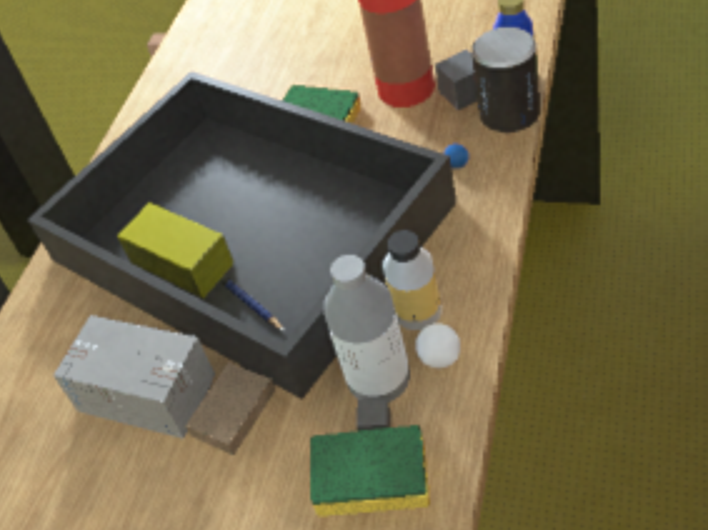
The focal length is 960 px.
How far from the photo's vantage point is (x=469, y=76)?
1.187 meters

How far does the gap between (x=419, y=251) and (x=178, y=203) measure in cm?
38.1

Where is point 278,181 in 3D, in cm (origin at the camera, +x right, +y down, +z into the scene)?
(-9.3, -10.4, 118.8)

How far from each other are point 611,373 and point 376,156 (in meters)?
1.048

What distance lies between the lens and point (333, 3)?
4.674ft

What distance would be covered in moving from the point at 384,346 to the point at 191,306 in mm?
214

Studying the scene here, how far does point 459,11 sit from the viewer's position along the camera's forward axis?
135.4 cm

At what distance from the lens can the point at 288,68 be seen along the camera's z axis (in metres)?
1.340

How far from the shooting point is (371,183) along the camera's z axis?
3.794ft

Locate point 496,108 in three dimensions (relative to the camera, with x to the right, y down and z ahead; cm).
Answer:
(16.9, -18.6, 114.4)

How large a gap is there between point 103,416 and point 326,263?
0.955ft

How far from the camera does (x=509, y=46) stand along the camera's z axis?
1109mm

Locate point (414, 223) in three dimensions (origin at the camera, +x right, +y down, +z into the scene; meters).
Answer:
(0.065, -0.045, 1.046)

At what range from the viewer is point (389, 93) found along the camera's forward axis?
1.230 metres

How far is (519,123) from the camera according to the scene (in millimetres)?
1158

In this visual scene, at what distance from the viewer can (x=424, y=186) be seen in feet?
3.401
